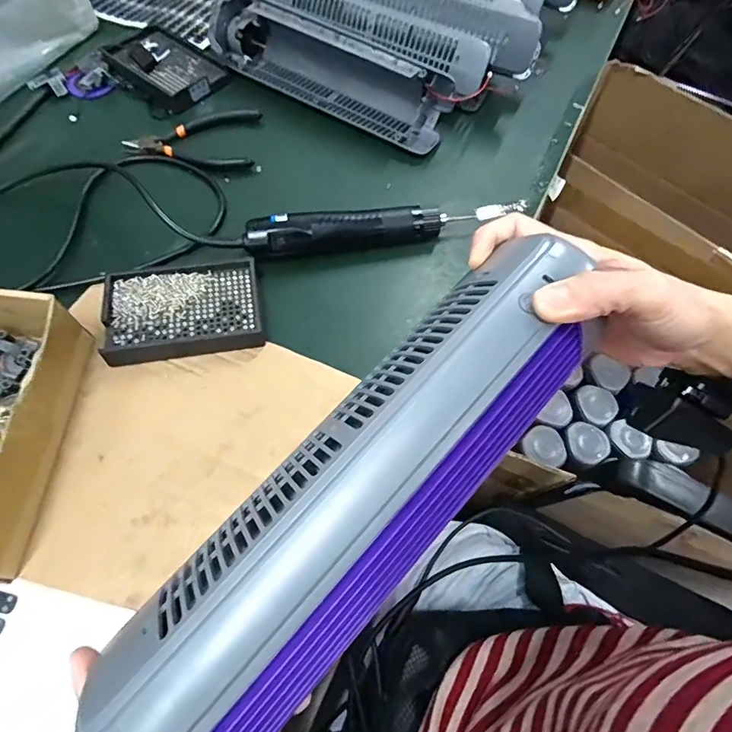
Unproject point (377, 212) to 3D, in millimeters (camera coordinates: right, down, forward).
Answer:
(11, -154, 464)

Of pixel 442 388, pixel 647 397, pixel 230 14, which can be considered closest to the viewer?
pixel 442 388

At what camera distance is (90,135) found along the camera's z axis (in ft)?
1.73

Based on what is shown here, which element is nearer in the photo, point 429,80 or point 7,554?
point 7,554

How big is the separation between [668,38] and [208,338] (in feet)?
3.82

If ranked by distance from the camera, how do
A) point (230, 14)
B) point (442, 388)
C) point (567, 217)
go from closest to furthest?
point (442, 388), point (230, 14), point (567, 217)

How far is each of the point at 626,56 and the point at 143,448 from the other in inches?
48.85

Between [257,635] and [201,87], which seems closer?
[257,635]

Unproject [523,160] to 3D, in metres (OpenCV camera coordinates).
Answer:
(0.187, -0.245, 0.549)

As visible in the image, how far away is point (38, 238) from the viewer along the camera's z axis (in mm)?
477

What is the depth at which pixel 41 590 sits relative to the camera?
0.33m

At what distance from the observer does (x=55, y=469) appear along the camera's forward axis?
0.36 metres

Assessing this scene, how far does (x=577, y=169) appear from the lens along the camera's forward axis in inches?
33.34

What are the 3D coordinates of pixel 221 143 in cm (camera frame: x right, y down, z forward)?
(-16.6, -25.5, 53.0)

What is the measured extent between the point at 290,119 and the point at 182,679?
1.825 ft

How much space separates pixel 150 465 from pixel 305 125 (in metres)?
0.42

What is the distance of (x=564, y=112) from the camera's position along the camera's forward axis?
0.58 meters

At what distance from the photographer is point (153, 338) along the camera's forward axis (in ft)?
1.32

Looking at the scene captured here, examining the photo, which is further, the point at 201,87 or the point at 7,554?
the point at 201,87

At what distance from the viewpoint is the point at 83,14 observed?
0.59m

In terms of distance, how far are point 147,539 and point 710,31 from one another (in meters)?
1.35

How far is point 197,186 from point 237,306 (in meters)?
0.17

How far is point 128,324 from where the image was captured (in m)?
0.41
